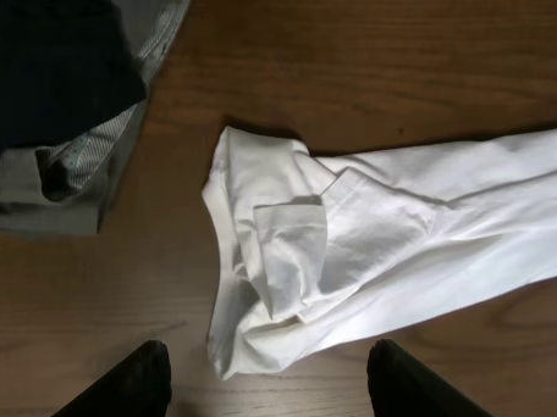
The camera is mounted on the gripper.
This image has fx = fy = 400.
- Lateral shift needed to align the end effector with the white cloth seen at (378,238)? A rough figure will do. Don't use digits.
- Ten centimetres to the right.
